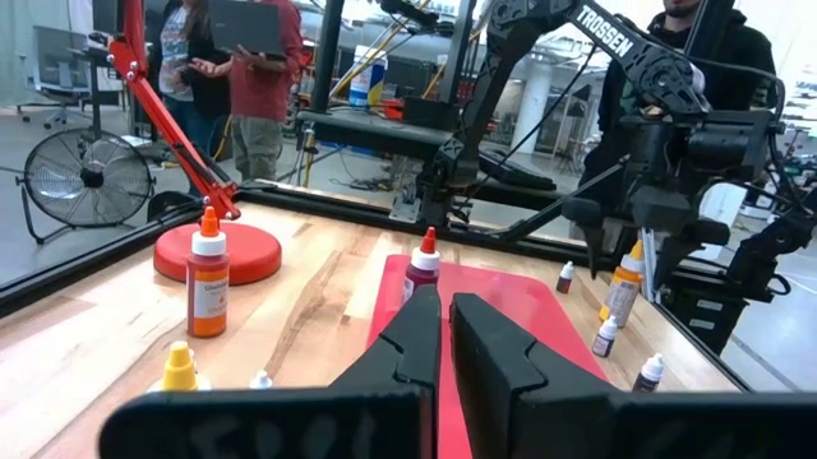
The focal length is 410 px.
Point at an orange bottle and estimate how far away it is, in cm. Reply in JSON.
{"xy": [208, 260], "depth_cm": 36.2}
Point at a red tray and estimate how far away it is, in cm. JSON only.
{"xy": [517, 293], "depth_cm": 51.8}
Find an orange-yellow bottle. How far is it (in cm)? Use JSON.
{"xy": [626, 286], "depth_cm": 49.8}
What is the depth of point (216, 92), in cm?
235.5
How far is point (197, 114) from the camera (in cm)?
240.0
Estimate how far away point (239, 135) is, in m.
2.13
